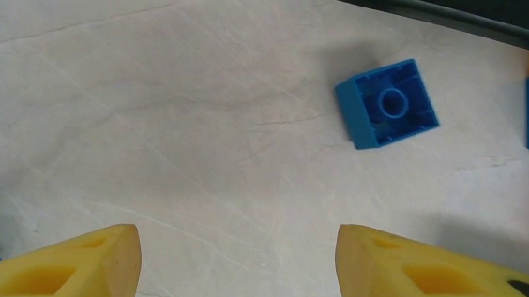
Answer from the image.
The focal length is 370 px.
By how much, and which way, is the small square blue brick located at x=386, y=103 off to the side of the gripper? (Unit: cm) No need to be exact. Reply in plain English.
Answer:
The arm's lateral step to align the jaws with the small square blue brick located at x=386, y=103 is 7cm to the right.
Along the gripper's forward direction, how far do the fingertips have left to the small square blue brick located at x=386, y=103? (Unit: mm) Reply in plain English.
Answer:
Depth-wise, along the approach, the small square blue brick located at x=386, y=103 lies in front of the fingers by 79mm.
